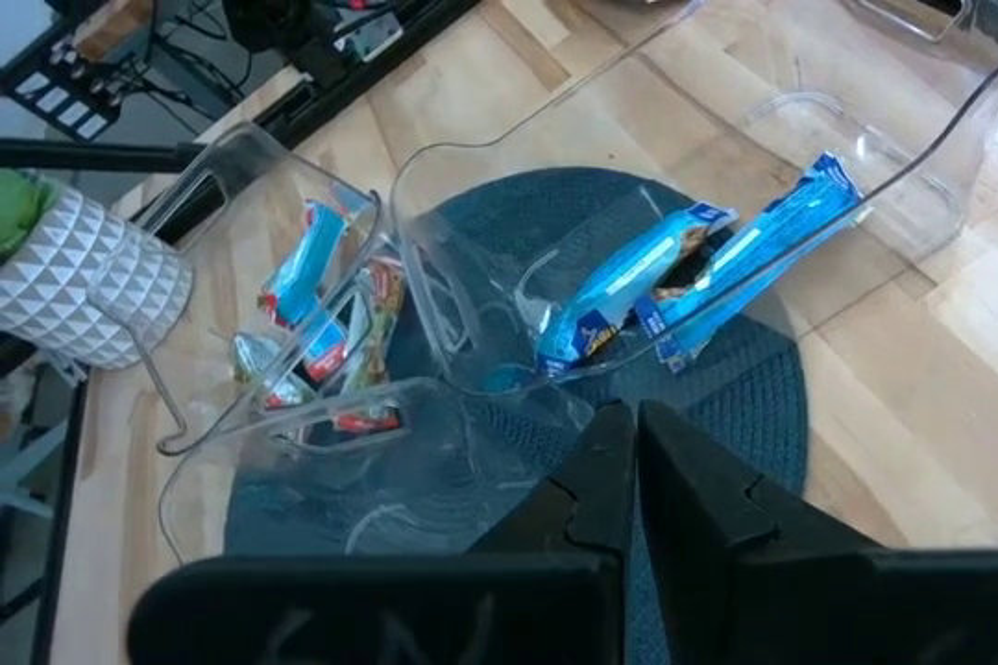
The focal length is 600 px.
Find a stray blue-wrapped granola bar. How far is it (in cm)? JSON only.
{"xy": [803, 218], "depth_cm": 29.8}
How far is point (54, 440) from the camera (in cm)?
195.1
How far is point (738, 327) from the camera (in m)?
0.308
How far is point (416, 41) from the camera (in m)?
0.604
